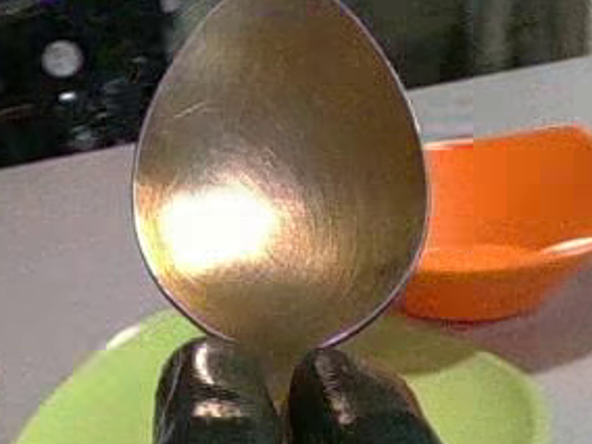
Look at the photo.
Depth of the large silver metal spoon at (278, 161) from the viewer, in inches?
It's about 5.0 in away.
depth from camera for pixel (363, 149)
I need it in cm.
I'd estimate 12.5 cm.
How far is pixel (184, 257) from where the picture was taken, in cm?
Somewhere near 12.3 cm.
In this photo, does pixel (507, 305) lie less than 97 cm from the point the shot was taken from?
yep
